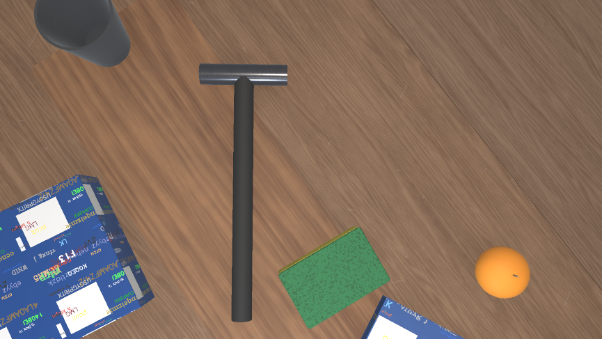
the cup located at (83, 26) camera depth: 583mm
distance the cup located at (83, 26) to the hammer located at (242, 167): 267mm
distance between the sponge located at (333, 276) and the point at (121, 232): 267mm
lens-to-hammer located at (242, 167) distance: 574mm
